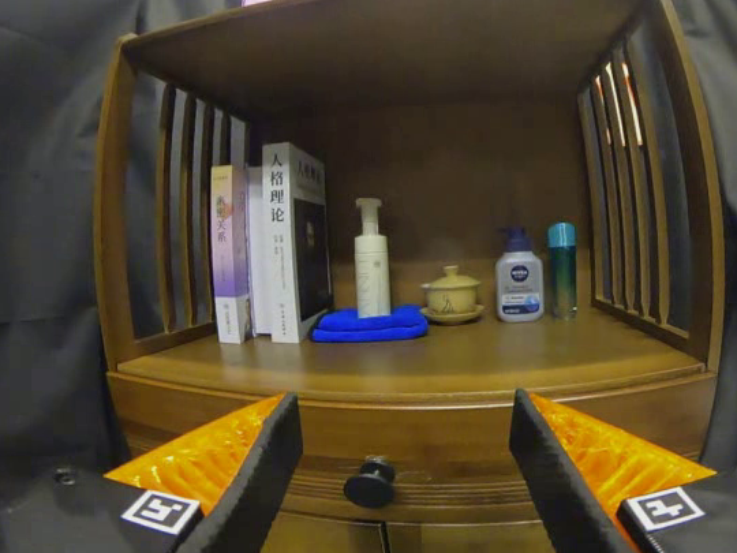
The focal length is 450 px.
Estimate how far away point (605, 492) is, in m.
0.078
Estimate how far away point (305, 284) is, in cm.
53.1
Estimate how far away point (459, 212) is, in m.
0.658
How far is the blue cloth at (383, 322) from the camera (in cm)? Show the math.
Physical span ≈ 12.9 cm
Endpoints: (314, 327), (425, 320)
Span in pixels = √((425 − 314)² + (327 − 320)²) = 111 px
Depth = focal length × physical span / span in pixels = 450 × 12.9 / 111 = 52.3 cm
